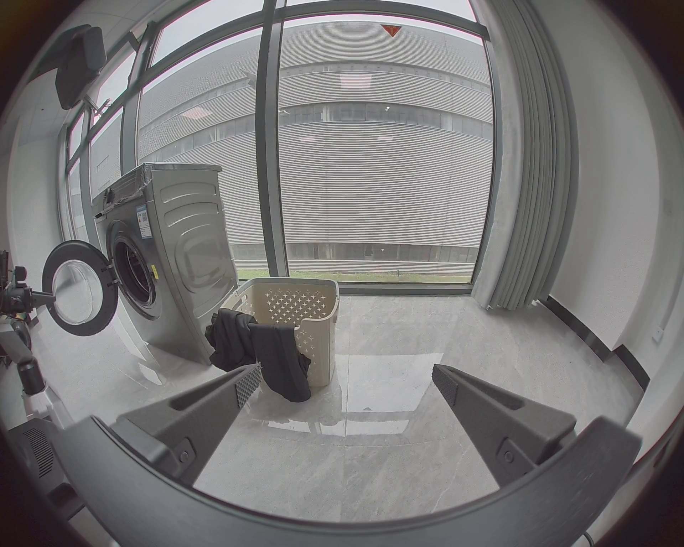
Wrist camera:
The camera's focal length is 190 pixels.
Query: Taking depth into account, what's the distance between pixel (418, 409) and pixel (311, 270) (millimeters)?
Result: The distance is about 1037 millimeters.
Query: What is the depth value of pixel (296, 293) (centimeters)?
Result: 73.5 centimeters.
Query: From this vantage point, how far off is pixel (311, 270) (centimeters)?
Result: Roughly 129.7 centimeters from the viewpoint.
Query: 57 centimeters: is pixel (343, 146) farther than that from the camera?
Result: Yes
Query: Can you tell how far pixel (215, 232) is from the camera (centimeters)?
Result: 71.3 centimeters.
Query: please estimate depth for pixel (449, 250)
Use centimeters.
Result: Close to 120.6 centimeters.
